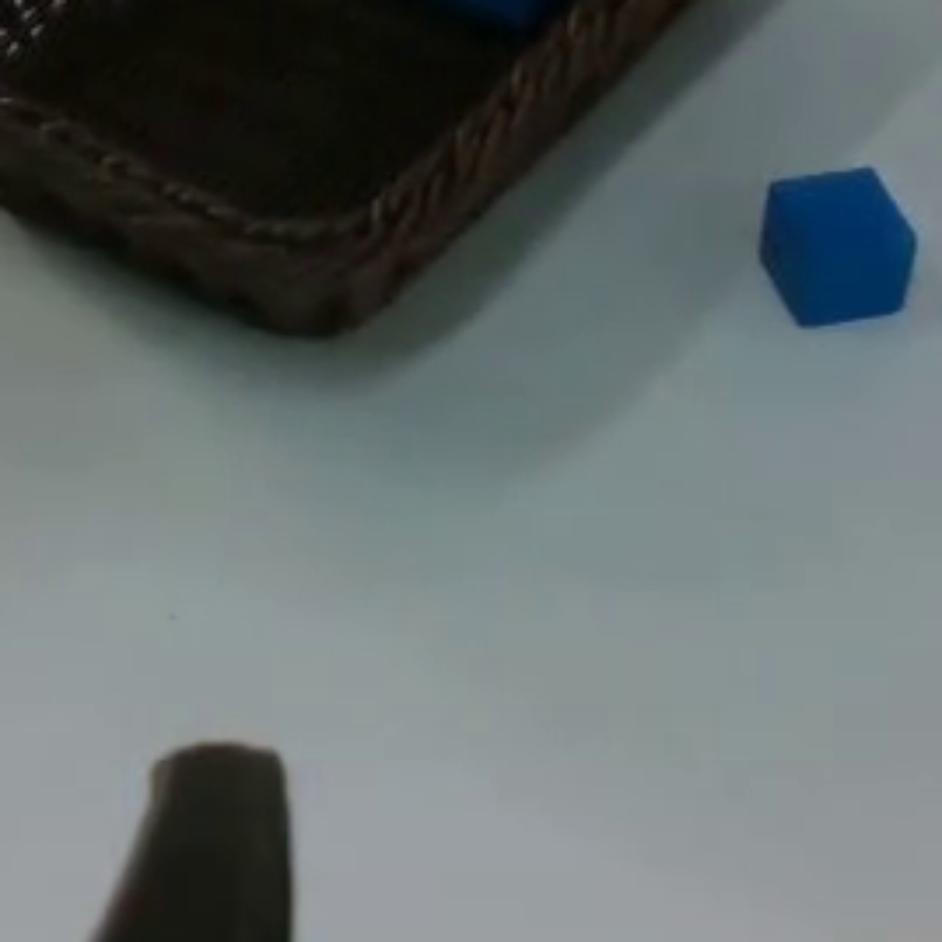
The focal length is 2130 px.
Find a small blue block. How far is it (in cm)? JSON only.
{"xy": [835, 229], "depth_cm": 56.5}
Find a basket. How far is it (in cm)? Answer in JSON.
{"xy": [155, 29], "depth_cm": 67.3}
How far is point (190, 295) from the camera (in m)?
0.599
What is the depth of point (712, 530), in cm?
53.0
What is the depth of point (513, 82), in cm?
55.6
